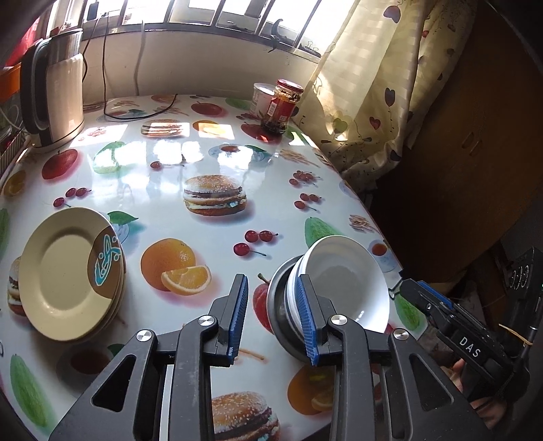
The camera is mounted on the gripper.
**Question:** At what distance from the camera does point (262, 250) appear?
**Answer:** About 26.8 centimetres.

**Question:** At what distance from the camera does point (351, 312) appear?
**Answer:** About 18.4 centimetres.

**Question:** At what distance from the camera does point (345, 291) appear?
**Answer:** About 18.9 centimetres.

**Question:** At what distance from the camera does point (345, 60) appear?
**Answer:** About 44.7 centimetres.

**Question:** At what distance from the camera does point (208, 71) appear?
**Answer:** About 47.7 centimetres.

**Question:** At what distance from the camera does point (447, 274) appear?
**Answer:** About 72.5 centimetres.

